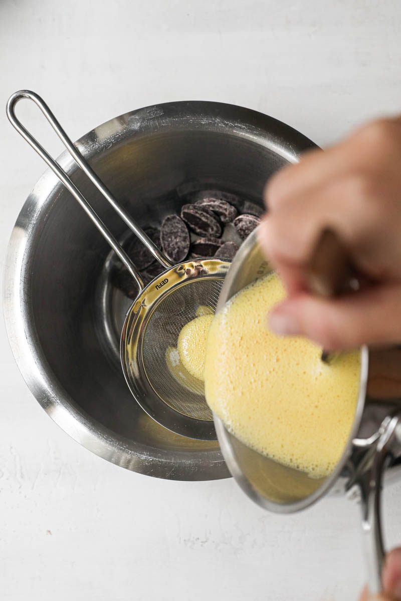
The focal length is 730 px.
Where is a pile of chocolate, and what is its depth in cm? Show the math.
Pixel: (193, 234)
Endpoints: (113, 277), (253, 203)
Size in pixels = √((253 - 113)² + (277 - 203)²) = 158 px
True size ≈ 12.4 cm
Depth = focal length × true size / size in pixels = 730 × 12.4 / 158 = 57.3 cm
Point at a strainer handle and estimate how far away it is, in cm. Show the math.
Pixel: (74, 189)
Endpoints: (13, 95), (165, 266)
Size in pixels = √((165 - 13)² + (266 - 95)²) = 229 px
True size ≈ 15.3 cm
Depth = focal length × true size / size in pixels = 730 × 15.3 / 229 = 48.8 cm
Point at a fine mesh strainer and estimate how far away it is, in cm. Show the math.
Pixel: (148, 304)
Endpoints: (28, 90), (211, 438)
Size in pixels = √((211 - 28)² + (438 - 90)²) = 393 px
True size ≈ 28.8 cm
Depth = focal length × true size / size in pixels = 730 × 28.8 / 393 = 53.5 cm
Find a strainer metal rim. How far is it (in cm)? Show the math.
Pixel: (136, 334)
Endpoints: (159, 423), (170, 268)
Size in pixels = √((170 - 159)² + (423 - 268)²) = 155 px
True size ≈ 11.2 cm
Depth = focal length × true size / size in pixels = 730 × 11.2 / 155 = 52.7 cm
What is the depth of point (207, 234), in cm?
56.8
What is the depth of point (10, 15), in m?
0.588
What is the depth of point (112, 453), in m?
0.480
